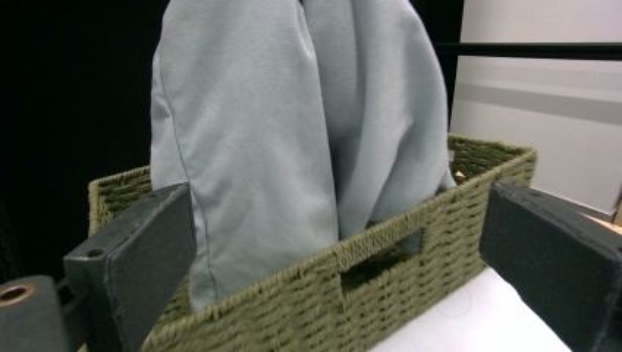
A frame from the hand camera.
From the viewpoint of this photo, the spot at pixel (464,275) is 0.30m away.
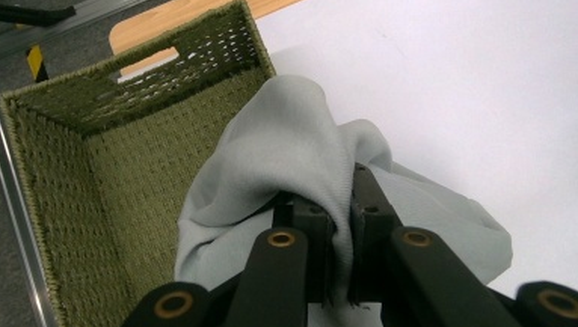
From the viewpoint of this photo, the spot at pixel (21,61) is 1.17m away.
